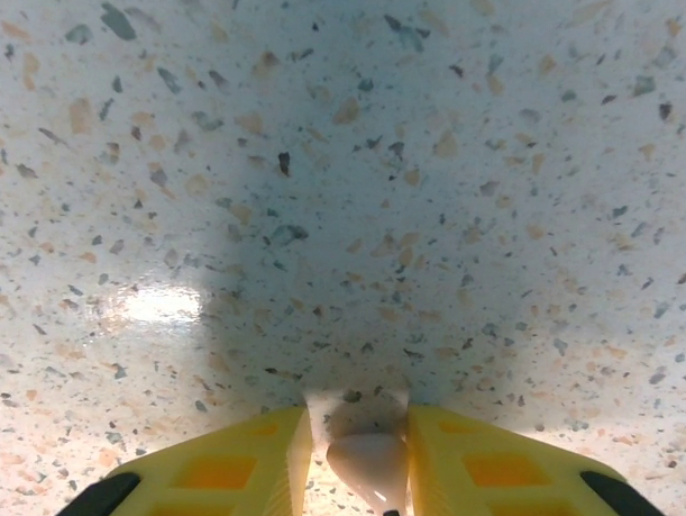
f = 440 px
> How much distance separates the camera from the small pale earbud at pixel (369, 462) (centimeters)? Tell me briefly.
Measured from the camera, the small pale earbud at pixel (369, 462) is 8.7 cm away.
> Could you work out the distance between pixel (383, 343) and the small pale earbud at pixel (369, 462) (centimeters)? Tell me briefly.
The 3D distance between pixel (383, 343) and the small pale earbud at pixel (369, 462) comes to 2.5 cm.
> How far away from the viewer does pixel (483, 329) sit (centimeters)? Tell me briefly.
Looking through the camera, pixel (483, 329) is about 8.2 cm away.
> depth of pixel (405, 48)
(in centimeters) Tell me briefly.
The z-distance from the camera to pixel (405, 48) is 6.3 cm.
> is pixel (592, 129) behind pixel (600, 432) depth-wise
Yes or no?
No
